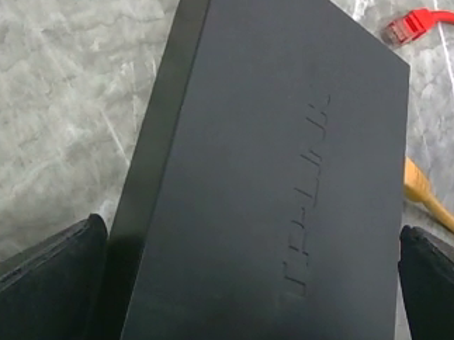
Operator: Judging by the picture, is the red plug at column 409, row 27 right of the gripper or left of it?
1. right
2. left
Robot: 1
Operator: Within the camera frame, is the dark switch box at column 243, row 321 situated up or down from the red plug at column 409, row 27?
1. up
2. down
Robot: 2
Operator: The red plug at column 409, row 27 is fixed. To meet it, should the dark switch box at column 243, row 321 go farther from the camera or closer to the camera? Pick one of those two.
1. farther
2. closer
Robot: 1
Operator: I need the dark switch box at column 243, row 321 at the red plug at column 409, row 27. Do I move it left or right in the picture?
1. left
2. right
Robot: 2
